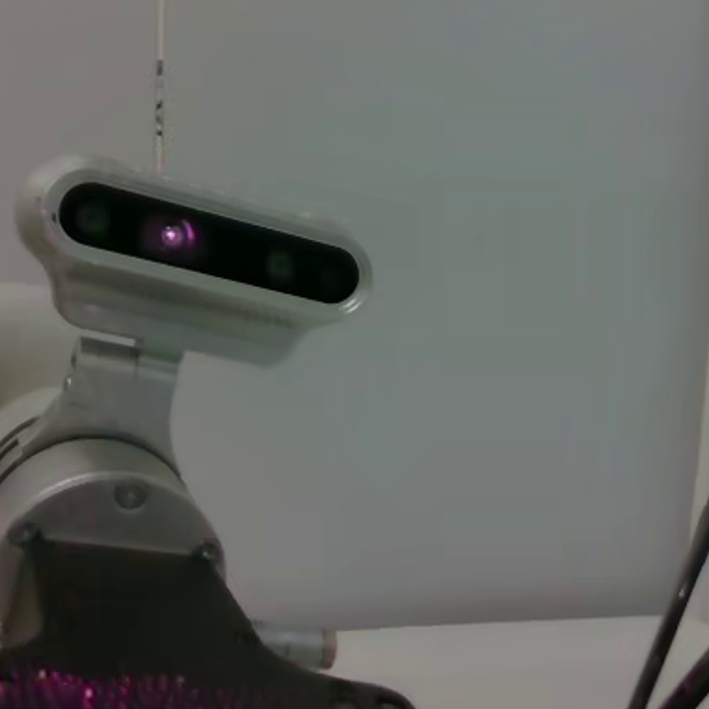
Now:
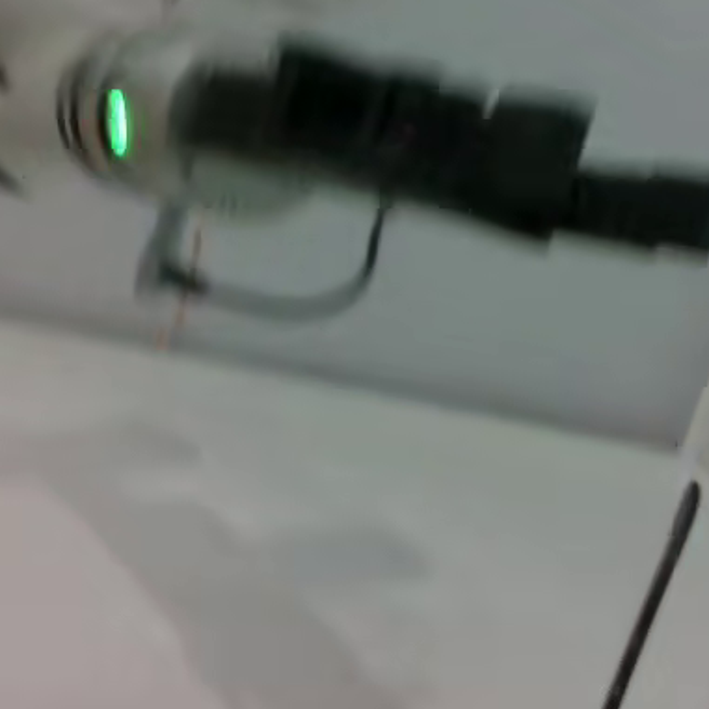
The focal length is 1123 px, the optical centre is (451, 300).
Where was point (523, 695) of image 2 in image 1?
out of view
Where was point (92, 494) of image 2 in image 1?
out of view
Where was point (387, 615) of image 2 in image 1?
out of view
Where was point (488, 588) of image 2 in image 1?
out of view
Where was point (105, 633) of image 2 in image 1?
out of view
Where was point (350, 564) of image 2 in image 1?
out of view
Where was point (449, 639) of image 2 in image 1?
out of view
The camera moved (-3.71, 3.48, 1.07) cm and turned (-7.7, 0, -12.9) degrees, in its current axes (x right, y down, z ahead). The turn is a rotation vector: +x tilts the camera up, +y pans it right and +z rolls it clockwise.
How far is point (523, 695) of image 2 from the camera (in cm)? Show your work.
Same point in image 1: out of view, so can't triangulate
Depth by eye ~ 44.4 cm
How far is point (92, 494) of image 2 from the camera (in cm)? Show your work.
Same point in image 1: out of view, so can't triangulate
Depth by eye ~ 48.1 cm
